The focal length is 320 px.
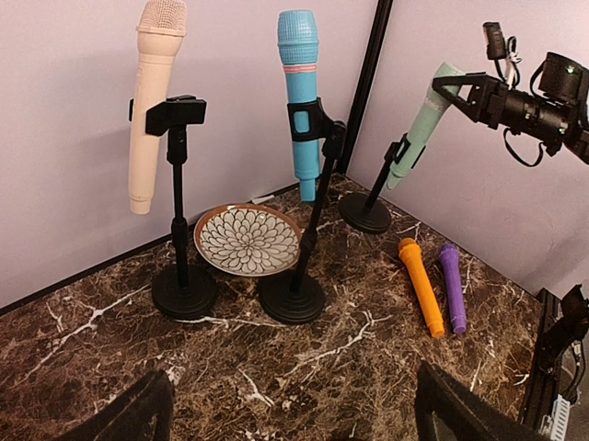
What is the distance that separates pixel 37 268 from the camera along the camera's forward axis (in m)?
0.414

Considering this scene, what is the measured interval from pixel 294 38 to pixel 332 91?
1.724 ft

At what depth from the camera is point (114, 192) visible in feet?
1.553

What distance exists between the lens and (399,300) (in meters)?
0.560

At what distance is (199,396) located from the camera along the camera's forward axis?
36.0 cm

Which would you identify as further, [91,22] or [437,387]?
[91,22]

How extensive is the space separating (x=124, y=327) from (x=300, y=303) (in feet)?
0.917

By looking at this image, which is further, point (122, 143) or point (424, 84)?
point (424, 84)

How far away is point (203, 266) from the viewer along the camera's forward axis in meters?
0.548

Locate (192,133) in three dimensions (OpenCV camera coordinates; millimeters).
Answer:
(-168, -159, 536)

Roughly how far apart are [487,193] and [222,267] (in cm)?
67.9

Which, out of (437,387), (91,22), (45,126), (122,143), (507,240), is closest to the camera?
(437,387)

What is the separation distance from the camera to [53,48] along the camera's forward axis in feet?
0.927

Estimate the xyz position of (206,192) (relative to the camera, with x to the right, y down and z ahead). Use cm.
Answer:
(-16.6, -6.1, 64.1)

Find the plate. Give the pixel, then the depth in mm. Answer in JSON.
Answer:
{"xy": [230, 241], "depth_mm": 601}

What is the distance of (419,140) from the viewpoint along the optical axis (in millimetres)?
427

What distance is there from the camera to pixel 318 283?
546 millimetres

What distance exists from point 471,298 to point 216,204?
23.55 inches
